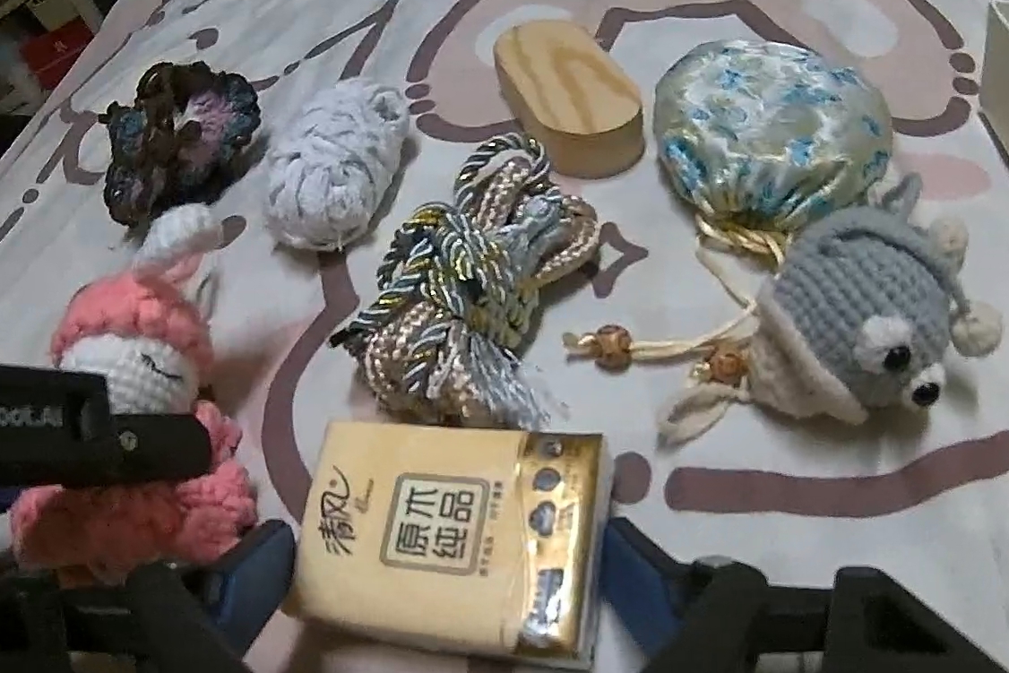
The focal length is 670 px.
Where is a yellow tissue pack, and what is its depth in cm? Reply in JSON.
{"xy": [439, 539], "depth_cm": 12.6}
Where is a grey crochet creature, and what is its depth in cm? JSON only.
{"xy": [863, 313], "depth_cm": 13.1}
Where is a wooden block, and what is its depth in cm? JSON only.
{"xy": [569, 94], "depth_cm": 24.0}
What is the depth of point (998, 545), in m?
0.121
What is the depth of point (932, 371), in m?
0.130
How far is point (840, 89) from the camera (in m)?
0.192
